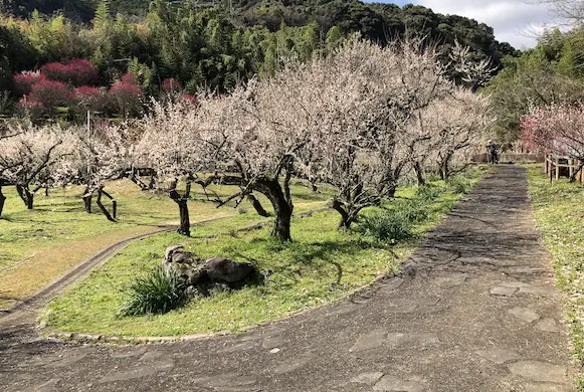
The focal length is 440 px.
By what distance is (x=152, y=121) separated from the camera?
2303cm

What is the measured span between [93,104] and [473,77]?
136 ft

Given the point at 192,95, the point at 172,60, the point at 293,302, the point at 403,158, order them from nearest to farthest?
the point at 293,302 < the point at 403,158 < the point at 192,95 < the point at 172,60

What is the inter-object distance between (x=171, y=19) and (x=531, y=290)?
74.5m

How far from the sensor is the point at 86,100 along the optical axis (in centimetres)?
4748

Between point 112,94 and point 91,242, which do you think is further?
point 112,94

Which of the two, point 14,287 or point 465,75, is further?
point 465,75

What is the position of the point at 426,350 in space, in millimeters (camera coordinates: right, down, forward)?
(1619, 1852, 5224)

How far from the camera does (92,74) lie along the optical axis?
58369 millimetres

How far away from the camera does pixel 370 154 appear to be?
1416 centimetres

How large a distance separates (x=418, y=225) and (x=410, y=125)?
7.35 metres

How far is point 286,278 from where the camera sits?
9.40 m

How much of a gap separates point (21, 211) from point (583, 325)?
2751cm

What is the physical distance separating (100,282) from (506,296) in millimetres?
10170

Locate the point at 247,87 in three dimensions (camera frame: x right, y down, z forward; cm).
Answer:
(-168, -413, 1675)

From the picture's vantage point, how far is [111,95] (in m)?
50.0

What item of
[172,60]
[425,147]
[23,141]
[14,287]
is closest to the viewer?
[14,287]

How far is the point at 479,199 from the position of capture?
1734 cm

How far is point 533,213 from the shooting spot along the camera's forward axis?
532 inches

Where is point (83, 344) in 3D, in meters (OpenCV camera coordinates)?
(-3.70, 2.64, 7.89)

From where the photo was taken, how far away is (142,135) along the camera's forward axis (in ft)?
85.3

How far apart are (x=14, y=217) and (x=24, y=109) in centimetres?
2585

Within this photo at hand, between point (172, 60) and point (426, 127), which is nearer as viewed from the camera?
point (426, 127)
